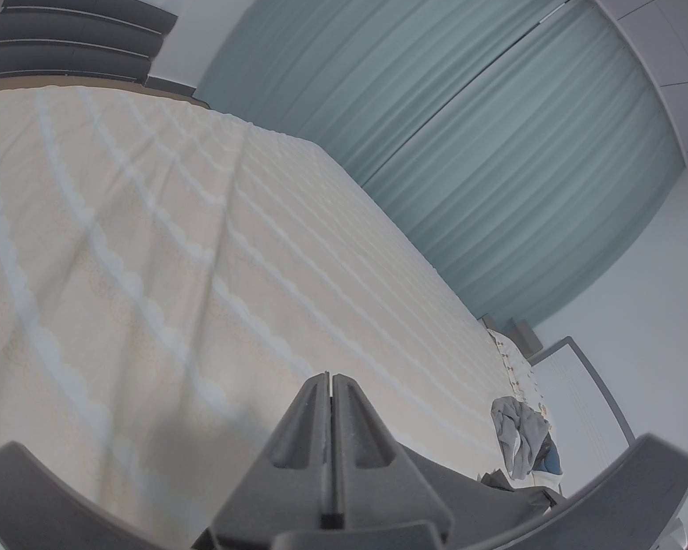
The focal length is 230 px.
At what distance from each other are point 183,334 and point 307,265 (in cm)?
20.8

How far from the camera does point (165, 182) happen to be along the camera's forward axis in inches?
8.55

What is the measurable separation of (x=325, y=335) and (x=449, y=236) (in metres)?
1.313

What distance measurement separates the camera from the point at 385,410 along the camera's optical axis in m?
0.264

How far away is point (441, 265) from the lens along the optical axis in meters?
1.447

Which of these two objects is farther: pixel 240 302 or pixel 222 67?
pixel 222 67

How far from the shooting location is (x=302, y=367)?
22.1 centimetres

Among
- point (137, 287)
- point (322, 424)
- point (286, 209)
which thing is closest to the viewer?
point (322, 424)

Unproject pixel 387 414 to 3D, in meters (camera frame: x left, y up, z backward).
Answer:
(-0.056, -0.176, -0.261)

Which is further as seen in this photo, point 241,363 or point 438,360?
point 438,360

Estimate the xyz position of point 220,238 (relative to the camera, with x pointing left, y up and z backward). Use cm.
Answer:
(13.6, 4.0, -22.9)

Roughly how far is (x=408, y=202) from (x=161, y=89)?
6.709ft

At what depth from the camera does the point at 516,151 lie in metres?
1.018

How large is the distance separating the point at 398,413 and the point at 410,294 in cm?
36.4

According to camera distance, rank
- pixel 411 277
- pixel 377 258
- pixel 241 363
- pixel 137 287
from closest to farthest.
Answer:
pixel 137 287 → pixel 241 363 → pixel 377 258 → pixel 411 277

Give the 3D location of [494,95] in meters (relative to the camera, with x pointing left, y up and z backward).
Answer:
(-0.852, 0.976, -0.913)

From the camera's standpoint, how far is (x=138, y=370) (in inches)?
4.41

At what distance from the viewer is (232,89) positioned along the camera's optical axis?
4.115 feet

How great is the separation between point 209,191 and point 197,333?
206mm

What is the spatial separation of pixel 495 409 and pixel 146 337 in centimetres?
77.0

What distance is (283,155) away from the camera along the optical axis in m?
0.595

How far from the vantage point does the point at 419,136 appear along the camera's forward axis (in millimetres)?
1128

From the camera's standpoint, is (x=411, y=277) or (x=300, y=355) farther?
(x=411, y=277)
